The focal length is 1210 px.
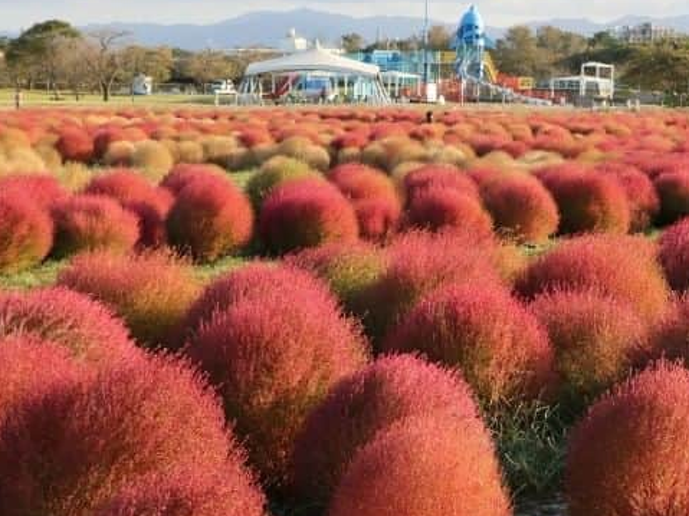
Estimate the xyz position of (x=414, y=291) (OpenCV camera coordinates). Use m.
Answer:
(0.44, 0.20, 7.43)

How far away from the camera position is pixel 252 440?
550 centimetres

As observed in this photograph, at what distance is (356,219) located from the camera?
42.6 feet

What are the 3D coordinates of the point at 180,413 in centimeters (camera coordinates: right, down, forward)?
(-58, 55, 442)

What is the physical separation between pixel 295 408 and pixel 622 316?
2198 millimetres

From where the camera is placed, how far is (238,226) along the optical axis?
12962mm

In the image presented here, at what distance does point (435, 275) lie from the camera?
295 inches

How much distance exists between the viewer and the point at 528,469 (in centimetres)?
578

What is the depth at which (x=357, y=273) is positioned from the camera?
792 cm

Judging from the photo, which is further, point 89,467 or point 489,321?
point 489,321

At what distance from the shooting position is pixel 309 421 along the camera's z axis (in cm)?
526

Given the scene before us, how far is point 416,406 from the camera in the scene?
4.78 meters

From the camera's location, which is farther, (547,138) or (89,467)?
(547,138)

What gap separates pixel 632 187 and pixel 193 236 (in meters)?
6.23

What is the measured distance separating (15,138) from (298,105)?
3894 centimetres

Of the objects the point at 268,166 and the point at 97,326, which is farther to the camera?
the point at 268,166

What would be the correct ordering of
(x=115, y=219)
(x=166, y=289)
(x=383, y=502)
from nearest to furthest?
(x=383, y=502) < (x=166, y=289) < (x=115, y=219)

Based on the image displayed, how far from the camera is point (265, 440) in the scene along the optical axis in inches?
218

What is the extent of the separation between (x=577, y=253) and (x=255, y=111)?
41.8 m

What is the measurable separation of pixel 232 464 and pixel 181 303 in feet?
9.55

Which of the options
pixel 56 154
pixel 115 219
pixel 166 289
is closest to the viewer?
pixel 166 289

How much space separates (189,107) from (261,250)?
142 ft

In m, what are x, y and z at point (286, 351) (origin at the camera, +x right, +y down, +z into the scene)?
(-0.26, 0.43, 5.58)
